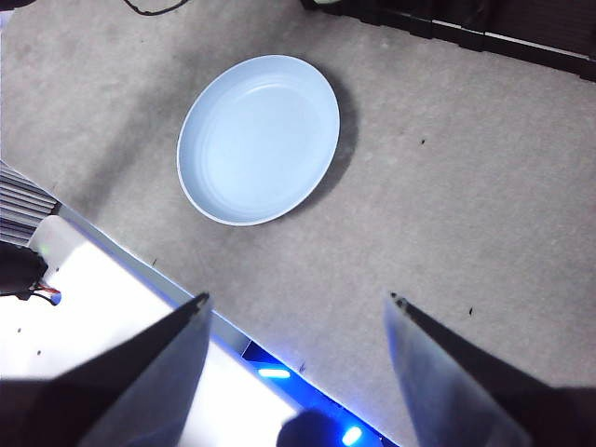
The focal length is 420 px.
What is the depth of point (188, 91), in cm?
54.6
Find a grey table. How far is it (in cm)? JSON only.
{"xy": [448, 168], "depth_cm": 39.8}
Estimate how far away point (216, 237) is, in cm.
47.7
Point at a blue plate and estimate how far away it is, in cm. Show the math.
Location: (259, 138)
Opposite edges: (193, 205), (323, 75)
Size in pixels = √((323 - 193)² + (205 - 75)²) = 184 px
Real size ≈ 19.8 cm
Depth = focal length · real size / size in pixels = 420 · 19.8 / 184 = 45.2 cm
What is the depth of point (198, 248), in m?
0.482
